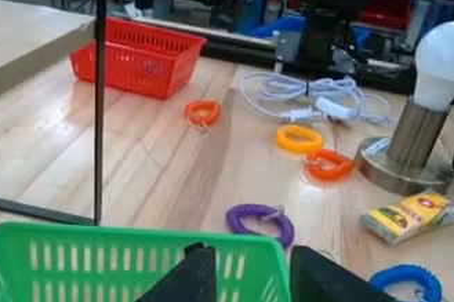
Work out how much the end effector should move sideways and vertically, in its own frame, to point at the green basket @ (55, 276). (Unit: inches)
3.9 inches left and 2.9 inches down
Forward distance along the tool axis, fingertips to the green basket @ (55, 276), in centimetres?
11.9 centimetres
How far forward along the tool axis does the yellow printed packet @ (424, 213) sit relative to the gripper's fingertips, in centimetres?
25.0 centimetres
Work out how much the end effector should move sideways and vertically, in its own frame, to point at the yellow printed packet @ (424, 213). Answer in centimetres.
16.5 centimetres right and 8.9 centimetres down
